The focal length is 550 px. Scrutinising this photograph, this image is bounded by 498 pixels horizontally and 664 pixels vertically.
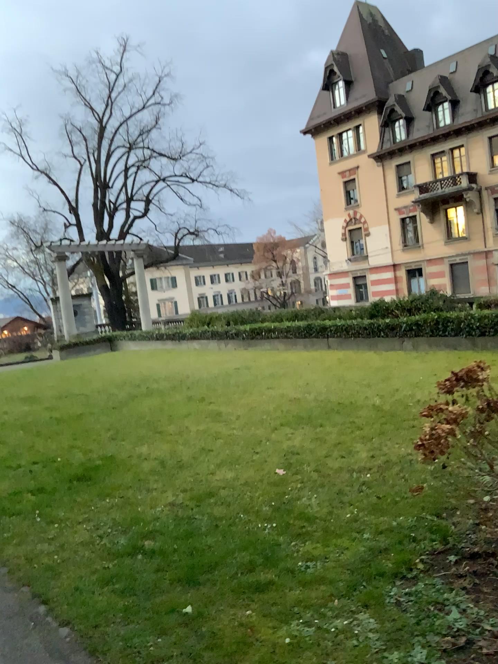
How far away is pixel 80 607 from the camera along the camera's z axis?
2.90m

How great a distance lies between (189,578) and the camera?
3.07 meters

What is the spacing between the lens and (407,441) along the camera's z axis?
194 inches

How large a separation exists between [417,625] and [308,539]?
101 centimetres

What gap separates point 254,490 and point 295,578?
1.42m

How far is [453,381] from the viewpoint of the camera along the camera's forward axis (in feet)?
10.1

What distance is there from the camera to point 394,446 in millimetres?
4812

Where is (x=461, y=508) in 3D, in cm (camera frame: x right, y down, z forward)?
(113, 97, 291)

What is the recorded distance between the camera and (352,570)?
2.89 m

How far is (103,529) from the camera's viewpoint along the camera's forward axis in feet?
12.8

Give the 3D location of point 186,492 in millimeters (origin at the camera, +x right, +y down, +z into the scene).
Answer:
(-490, 1347, 4430)

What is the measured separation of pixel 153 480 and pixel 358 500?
6.26ft

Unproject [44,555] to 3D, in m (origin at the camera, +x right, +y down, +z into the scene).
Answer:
(-1.33, 1.51, 3.62)

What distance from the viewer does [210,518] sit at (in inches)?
152

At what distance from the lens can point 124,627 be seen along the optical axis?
264 centimetres
